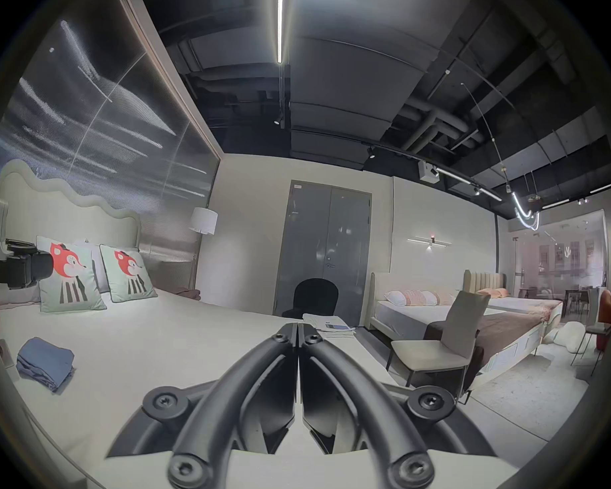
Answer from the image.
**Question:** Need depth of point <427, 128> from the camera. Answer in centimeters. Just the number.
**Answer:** 258.7

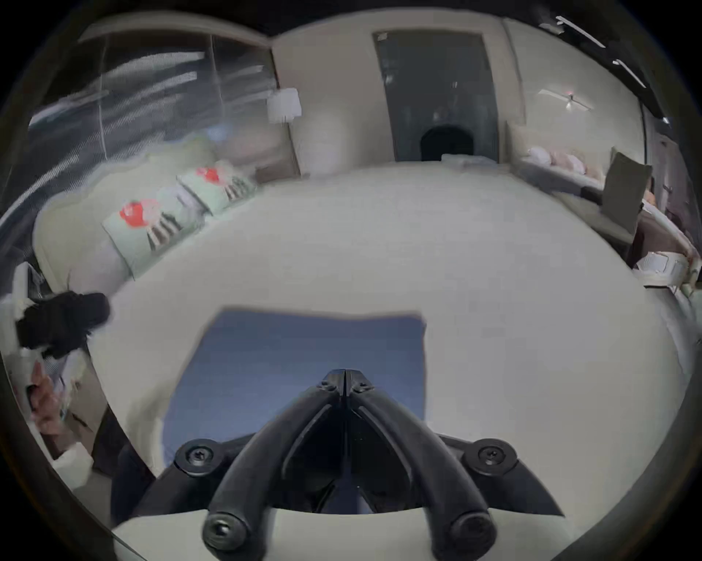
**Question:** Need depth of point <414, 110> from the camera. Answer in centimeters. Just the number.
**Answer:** 183.1

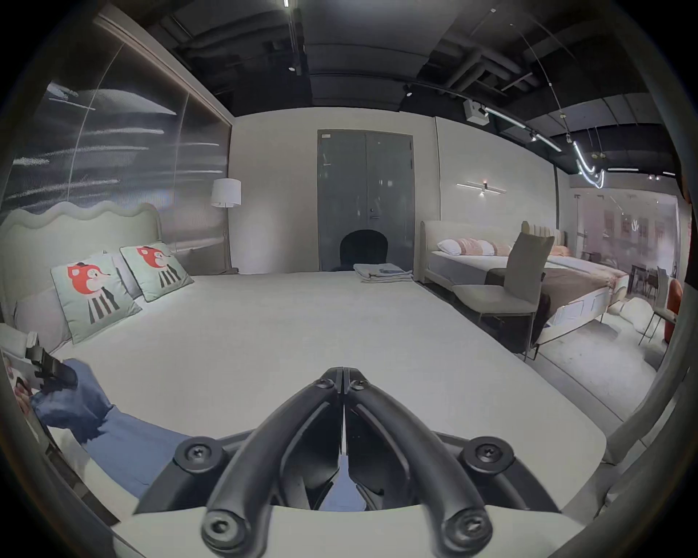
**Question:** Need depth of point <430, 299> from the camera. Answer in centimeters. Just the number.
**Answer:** 86.2

